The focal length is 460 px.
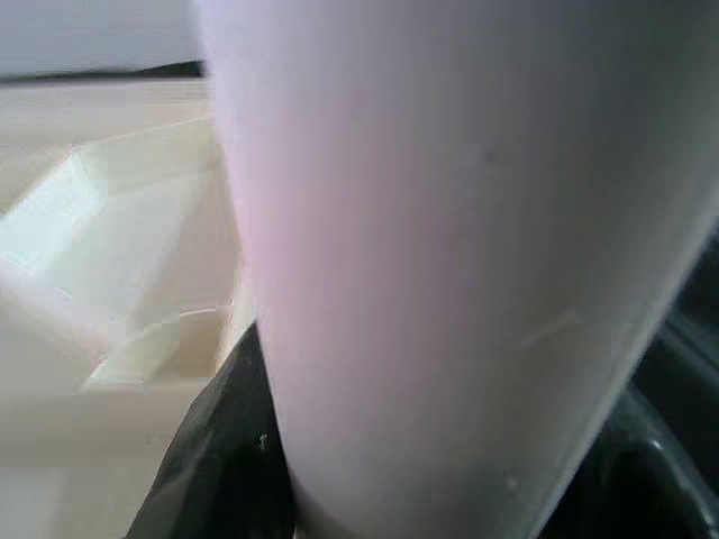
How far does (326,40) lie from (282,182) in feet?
0.050

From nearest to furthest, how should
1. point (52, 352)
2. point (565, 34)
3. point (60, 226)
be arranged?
point (565, 34)
point (52, 352)
point (60, 226)

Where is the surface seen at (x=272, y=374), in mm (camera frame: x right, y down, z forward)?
(-12, 15, 61)

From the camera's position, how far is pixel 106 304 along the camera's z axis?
15.1 centimetres

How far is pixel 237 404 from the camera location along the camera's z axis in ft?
0.197

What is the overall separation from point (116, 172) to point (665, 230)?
24.9 centimetres

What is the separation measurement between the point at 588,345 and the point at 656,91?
0.029m

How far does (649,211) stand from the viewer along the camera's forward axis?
0.145 feet

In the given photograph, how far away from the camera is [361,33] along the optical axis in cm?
3.8

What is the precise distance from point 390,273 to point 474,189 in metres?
0.013

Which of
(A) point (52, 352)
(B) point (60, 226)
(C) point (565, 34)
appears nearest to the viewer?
(C) point (565, 34)

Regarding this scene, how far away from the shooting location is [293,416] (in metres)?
0.059

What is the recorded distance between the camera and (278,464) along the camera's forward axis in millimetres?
61

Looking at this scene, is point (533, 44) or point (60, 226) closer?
point (533, 44)

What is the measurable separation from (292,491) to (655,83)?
0.211 feet

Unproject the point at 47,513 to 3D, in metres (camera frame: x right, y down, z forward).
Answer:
(-0.067, 0.053, 0.096)

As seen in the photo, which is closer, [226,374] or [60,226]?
[226,374]

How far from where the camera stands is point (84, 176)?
0.742 ft

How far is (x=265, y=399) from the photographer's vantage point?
62 mm

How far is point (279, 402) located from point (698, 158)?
0.055 meters

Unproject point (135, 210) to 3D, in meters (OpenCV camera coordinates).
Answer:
(-0.105, -0.025, 0.209)

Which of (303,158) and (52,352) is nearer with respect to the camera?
(303,158)

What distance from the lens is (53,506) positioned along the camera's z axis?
97mm
